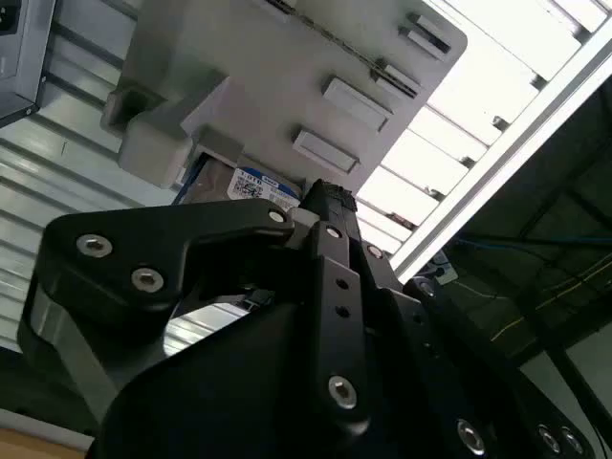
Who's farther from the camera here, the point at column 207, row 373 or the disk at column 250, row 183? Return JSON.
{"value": "disk at column 250, row 183"}
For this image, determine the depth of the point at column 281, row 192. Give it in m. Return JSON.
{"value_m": 0.311}
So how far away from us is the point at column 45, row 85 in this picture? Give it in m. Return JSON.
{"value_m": 0.307}
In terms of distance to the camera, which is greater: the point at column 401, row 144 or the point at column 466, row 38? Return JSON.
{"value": "point at column 401, row 144"}
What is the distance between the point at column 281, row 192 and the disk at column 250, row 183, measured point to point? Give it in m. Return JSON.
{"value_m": 0.029}
